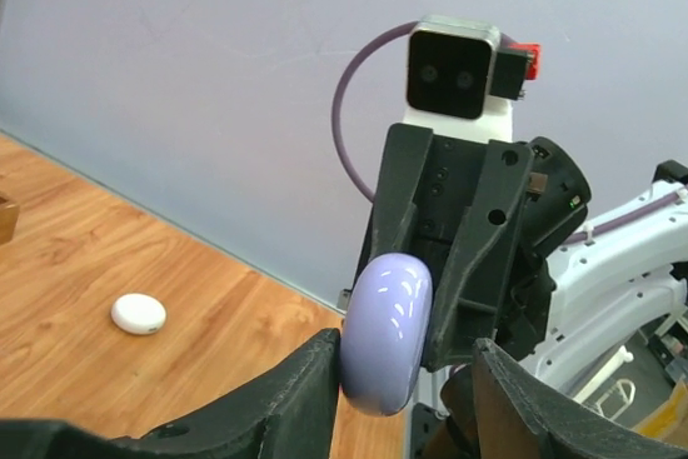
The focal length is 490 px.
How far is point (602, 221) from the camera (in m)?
0.403
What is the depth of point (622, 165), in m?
0.703
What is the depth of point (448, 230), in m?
0.231
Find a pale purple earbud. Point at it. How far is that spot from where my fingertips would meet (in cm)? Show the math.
Where the fingertips would meet: at (403, 343), depth ≈ 14.9 cm
Pale purple earbud: at (388, 314), depth ≈ 12.7 cm
Ahead = object depth - fingertip depth = 12.7 - 14.9 = -2.2 cm
Right of the fingertips ≈ -0.4 cm
Down from the fingertips ≈ -1.0 cm
Total distance = √(ahead² + right² + down²) = √((-2.2)² + (-0.4)² + (-1.0)²) = 2.4 cm
